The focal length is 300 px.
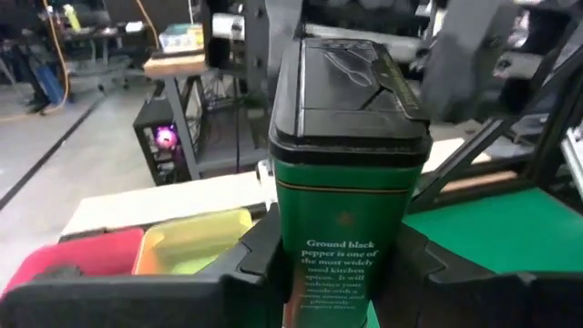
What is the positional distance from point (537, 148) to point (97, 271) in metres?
0.651

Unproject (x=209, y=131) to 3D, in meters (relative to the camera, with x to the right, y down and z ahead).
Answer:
(-0.607, -0.247, 2.099)

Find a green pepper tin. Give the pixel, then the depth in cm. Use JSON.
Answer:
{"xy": [348, 195], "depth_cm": 5.9}

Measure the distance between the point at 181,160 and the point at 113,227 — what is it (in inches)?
57.64

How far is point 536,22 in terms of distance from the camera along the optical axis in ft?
0.468

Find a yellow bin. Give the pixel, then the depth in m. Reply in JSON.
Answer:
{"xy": [192, 239], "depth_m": 0.381}

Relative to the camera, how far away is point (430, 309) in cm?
5.7

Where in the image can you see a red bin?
(77,260)

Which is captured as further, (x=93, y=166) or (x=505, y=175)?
(x=93, y=166)

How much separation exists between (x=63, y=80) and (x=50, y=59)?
263 mm

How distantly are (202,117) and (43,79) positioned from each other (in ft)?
7.685

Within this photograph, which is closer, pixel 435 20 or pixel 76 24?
pixel 435 20

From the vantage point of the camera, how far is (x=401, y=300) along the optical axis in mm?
69

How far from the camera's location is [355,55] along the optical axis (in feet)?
0.243

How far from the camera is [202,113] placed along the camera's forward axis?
92.17 inches

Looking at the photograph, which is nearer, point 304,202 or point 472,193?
point 304,202

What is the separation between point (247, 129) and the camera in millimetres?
2138

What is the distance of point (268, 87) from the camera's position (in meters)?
0.159

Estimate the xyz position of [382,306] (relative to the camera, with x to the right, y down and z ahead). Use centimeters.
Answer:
(2.4, 3.8, 8.0)

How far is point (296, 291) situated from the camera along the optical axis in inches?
3.16
